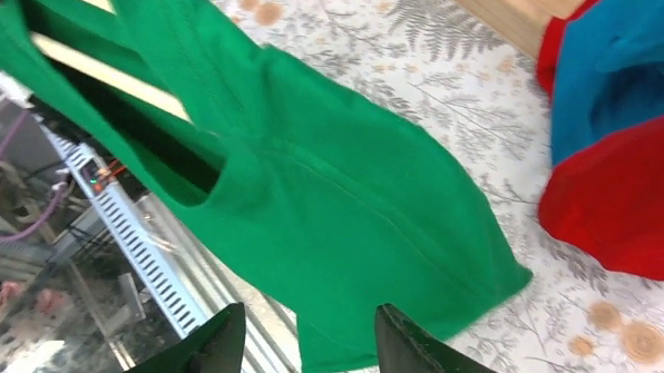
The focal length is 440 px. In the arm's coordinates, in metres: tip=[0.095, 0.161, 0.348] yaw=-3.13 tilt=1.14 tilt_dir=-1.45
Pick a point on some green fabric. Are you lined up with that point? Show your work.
Green fabric: at (365, 189)
Spot straight below the gripper: (386, 344)
Offset right in the image ~ 0.018 m (measured in the arm's xy plane; from this camera angle, the point appears left of the landing spot)
Offset up in the image ~ 0.052 m
Image right, in the arm's axes = (cos(yaw), sin(yaw)) = (cos(-3.13), sin(-3.13)) = (-1.000, -0.012)
Image up, in the arm's axes = (-sin(yaw), cos(yaw)) = (0.012, -1.000)
Move = offset right * image right + offset up * image up = 0.018 * (-1.000, -0.012) + 0.052 * (0.012, -1.000) = (-0.017, -0.052) m
Goal = tip + move = (0.095, 0.161) + (-0.017, -0.052) = (0.078, 0.109) m
Length of the move = sqrt((-0.017)**2 + (-0.052)**2) = 0.055 m
Lined up (within 0.02 m)? 0.055 >= 0.02, so no
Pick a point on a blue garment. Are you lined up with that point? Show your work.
Blue garment: at (611, 62)
Spot straight below the gripper: (386, 344)
Offset right in the image ~ 0.161 m
Offset up in the image ~ 0.159 m
Image right, in the arm's axes = (cos(yaw), sin(yaw)) = (cos(-3.13), sin(-3.13)) = (-1.000, -0.012)
Image up, in the arm's axes = (-sin(yaw), cos(yaw)) = (0.012, -1.000)
Move = offset right * image right + offset up * image up = 0.161 * (-1.000, -0.012) + 0.159 * (0.012, -1.000) = (-0.159, -0.161) m
Goal = tip + move = (0.095, 0.161) + (-0.159, -0.161) = (-0.064, 0.000) m
Length of the move = sqrt((-0.159)**2 + (-0.161)**2) = 0.226 m
Lined up (within 0.02 m)? 0.226 >= 0.02, so no
